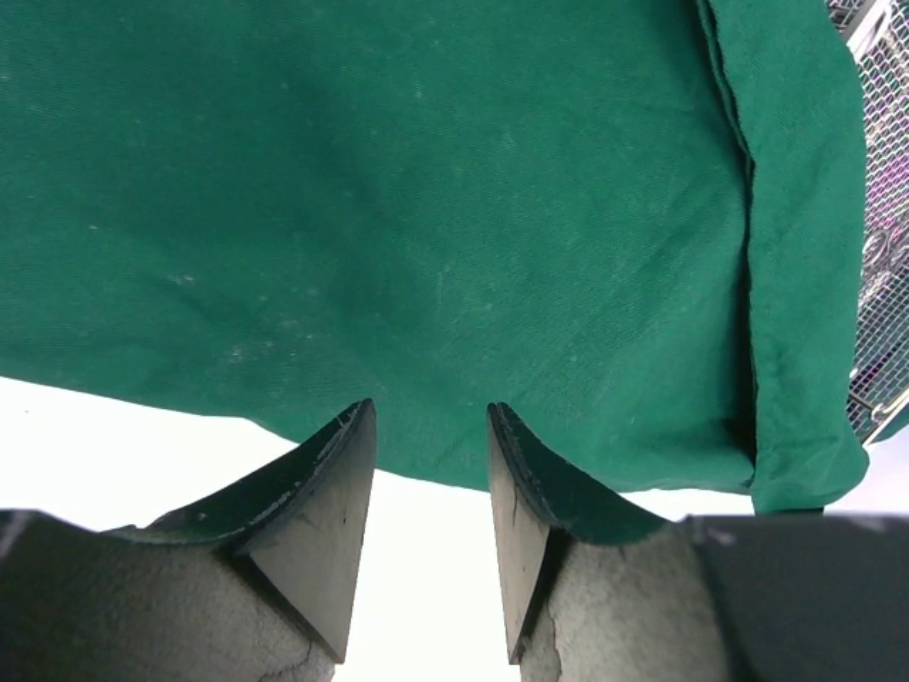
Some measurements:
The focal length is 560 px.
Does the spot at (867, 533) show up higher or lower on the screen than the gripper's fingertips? Lower.
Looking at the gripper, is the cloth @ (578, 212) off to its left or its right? Right.
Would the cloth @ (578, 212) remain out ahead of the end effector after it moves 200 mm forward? Nope.
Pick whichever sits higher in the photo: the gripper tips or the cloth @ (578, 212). The cloth @ (578, 212).
